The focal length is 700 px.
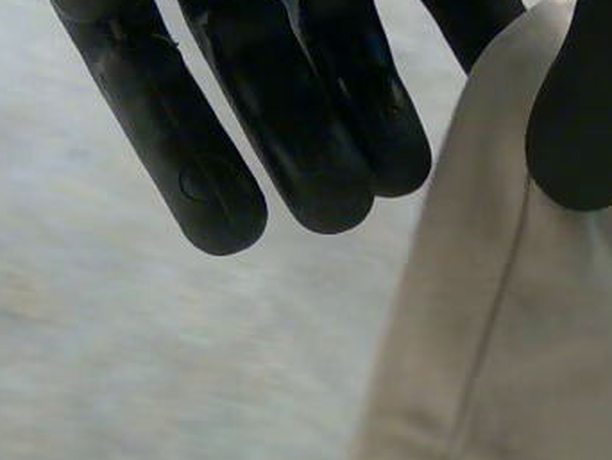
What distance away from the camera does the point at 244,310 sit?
0.714m

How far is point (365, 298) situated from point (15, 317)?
0.330m

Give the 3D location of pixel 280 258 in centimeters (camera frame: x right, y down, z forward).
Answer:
(-2.4, 2.9, 73.0)

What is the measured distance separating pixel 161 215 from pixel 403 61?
0.316 meters

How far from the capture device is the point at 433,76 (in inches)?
31.42

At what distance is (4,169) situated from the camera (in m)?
0.681

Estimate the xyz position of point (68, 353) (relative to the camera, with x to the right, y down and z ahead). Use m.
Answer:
(-0.212, 0.113, 0.673)

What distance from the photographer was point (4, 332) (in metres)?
0.663

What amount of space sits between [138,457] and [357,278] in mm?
271

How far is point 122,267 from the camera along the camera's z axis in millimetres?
693

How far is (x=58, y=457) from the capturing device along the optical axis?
2.163 ft

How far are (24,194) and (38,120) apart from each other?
70 millimetres

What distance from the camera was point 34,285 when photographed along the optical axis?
67.4cm

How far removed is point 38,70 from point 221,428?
0.380m

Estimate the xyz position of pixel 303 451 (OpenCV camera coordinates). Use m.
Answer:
(-0.001, 0.223, 0.710)

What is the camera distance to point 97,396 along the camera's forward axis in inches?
26.52

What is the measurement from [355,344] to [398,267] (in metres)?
0.096

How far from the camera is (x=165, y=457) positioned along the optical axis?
2.230ft
